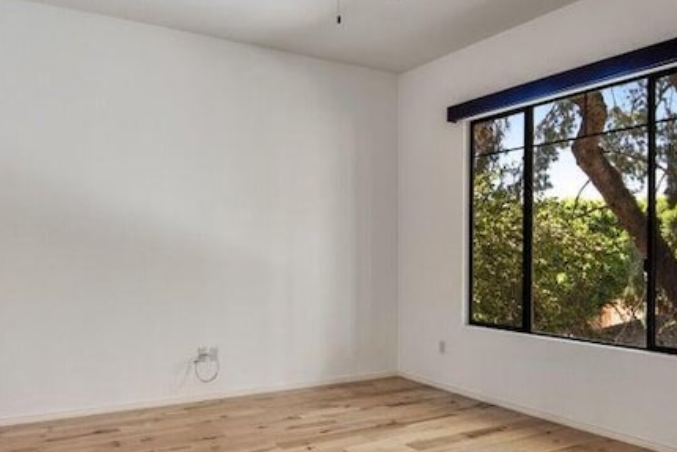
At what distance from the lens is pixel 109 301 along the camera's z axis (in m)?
3.90

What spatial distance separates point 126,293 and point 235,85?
1.88 m

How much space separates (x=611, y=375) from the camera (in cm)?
370

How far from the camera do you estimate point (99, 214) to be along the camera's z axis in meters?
3.90

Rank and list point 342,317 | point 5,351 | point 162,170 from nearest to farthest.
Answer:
point 5,351 < point 162,170 < point 342,317

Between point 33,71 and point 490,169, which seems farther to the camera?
point 490,169

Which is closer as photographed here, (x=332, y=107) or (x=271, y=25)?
(x=271, y=25)

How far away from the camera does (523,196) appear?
14.8ft

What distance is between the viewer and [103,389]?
12.6ft

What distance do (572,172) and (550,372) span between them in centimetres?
142

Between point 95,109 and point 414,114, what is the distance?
111 inches

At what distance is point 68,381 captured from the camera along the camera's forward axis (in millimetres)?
3720

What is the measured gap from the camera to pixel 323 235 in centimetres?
502

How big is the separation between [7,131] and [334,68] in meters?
2.77

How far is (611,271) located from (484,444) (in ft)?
4.77

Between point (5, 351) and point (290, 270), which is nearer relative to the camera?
point (5, 351)

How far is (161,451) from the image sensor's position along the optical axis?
3.14 meters

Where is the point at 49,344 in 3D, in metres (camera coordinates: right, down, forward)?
(-2.00, 0.81, 3.67)

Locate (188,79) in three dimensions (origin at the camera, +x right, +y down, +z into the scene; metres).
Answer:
(-1.17, -1.13, 4.35)

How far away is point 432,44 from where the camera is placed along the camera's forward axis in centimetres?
482

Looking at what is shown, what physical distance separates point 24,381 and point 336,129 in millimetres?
3236

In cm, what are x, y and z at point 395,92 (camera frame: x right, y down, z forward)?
(53, -127, 555)

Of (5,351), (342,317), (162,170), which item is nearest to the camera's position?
(5,351)
